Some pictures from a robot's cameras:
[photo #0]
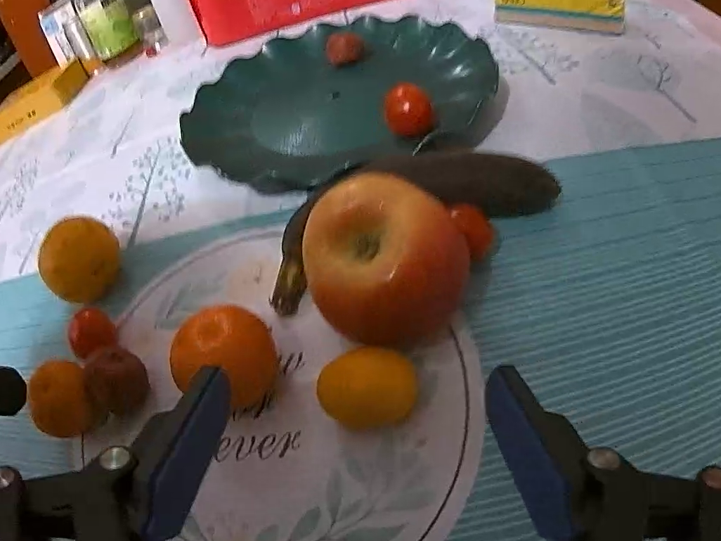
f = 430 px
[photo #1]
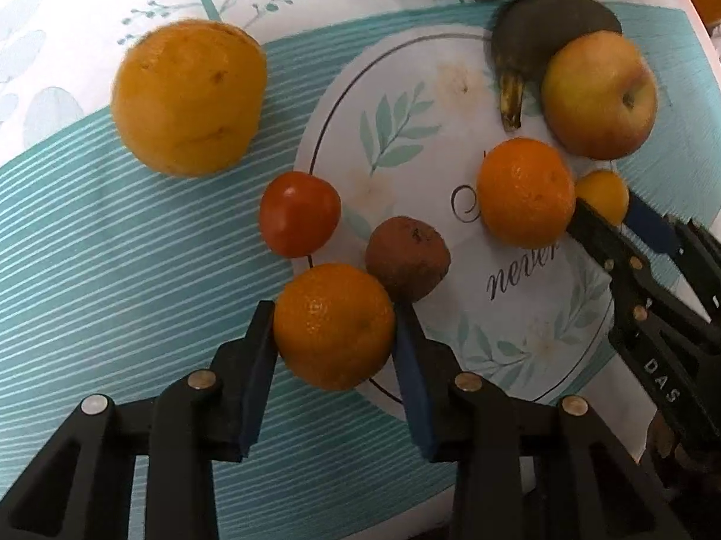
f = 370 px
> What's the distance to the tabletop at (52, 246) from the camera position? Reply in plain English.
Looking through the camera, the tabletop at (52, 246) is about 0.120 meters away.
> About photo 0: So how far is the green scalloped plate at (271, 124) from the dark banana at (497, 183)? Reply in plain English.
The distance of the green scalloped plate at (271, 124) from the dark banana at (497, 183) is about 0.183 meters.
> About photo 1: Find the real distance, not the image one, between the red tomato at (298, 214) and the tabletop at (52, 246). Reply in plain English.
Going straight from the red tomato at (298, 214) to the tabletop at (52, 246) covers 0.106 meters.
